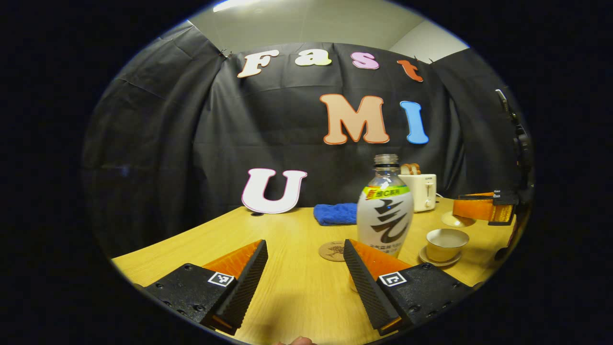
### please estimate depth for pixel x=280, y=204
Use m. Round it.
0.65

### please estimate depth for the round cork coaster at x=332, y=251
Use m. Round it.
0.28

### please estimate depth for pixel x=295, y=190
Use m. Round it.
0.70

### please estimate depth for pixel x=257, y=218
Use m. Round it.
0.54

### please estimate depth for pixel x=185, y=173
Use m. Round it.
0.60

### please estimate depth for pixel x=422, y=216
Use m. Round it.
0.41

